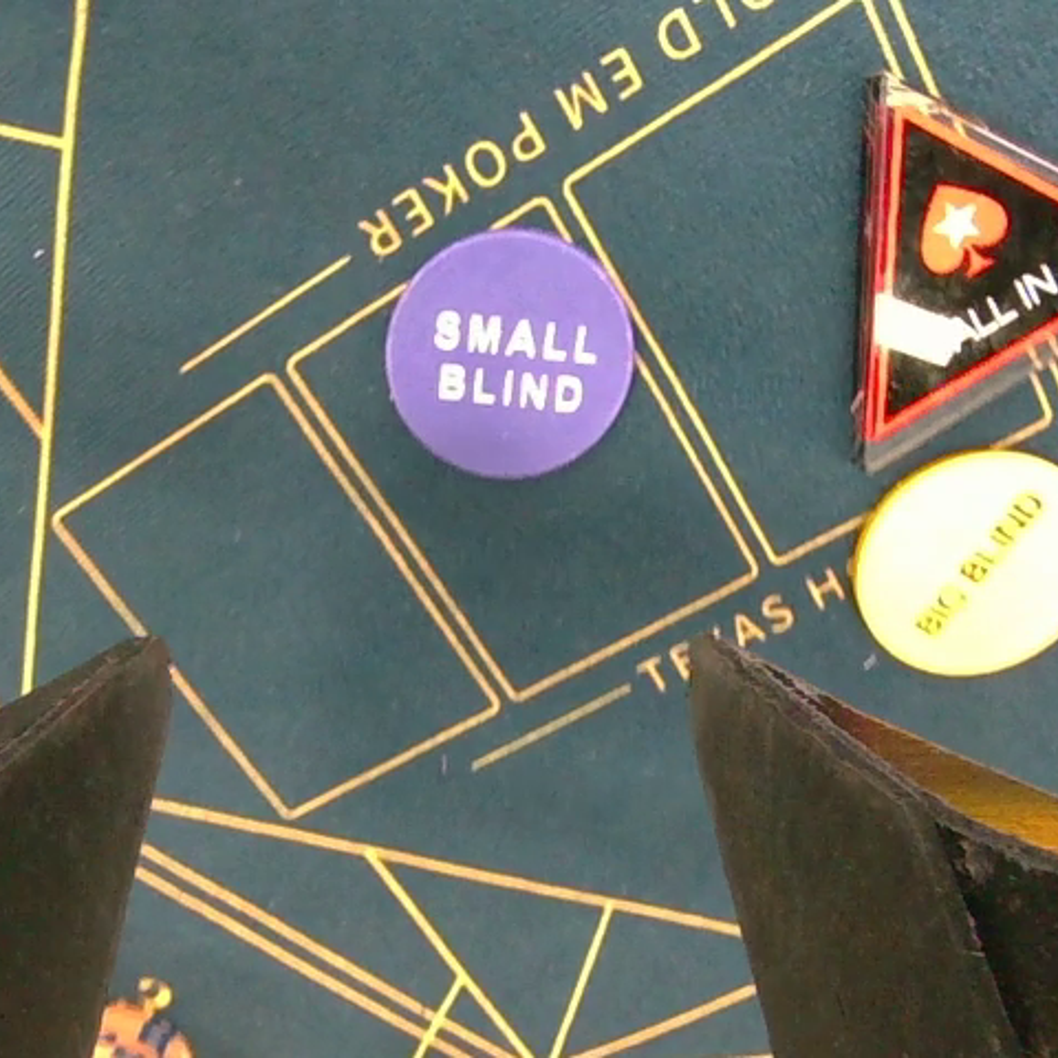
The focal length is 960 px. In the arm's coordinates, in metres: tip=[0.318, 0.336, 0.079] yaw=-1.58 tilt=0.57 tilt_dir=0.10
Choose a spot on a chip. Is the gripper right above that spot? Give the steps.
Chip: pixel (977, 563)
Spot straight below the gripper: (444, 596)
Error right in the image ~ 0.108 m
Error up in the image ~ 0.011 m
Image right, in the arm's axes = (cos(yaw), sin(yaw)) = (cos(-1.58), sin(-1.58)) = (-0.009, -1.000)
Image up, in the arm's axes = (-sin(yaw), cos(yaw)) = (1.000, -0.009)
Move = error right * image right + error up * image up = 0.108 * (-0.009, -1.000) + 0.011 * (1.000, -0.009) = (0.010, -0.108) m
Target = tip + move = (0.318, 0.336) + (0.010, -0.108) = (0.328, 0.228) m
Length of the move = sqrt(0.010**2 + (-0.108)**2) = 0.108 m
Lined up (within 0.02 m)? 0.108 >= 0.02, so no
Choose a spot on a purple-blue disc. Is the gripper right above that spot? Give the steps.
Purple-blue disc: pixel (510, 353)
Spot straight below the gripper: (444, 596)
Error right in the image ~ 0.013 m
Error up in the image ~ 0.052 m
Image right, in the arm's axes = (cos(yaw), sin(yaw)) = (cos(-1.58), sin(-1.58)) = (-0.009, -1.000)
Image up, in the arm's axes = (-sin(yaw), cos(yaw)) = (1.000, -0.009)
Move = error right * image right + error up * image up = 0.013 * (-0.009, -1.000) + 0.052 * (1.000, -0.009) = (0.052, -0.013) m
Target = tip + move = (0.318, 0.336) + (0.052, -0.013) = (0.370, 0.323) m
Length of the move = sqrt(0.052**2 + (-0.013)**2) = 0.054 m
Lined up (within 0.02 m)? 0.054 >= 0.02, so no
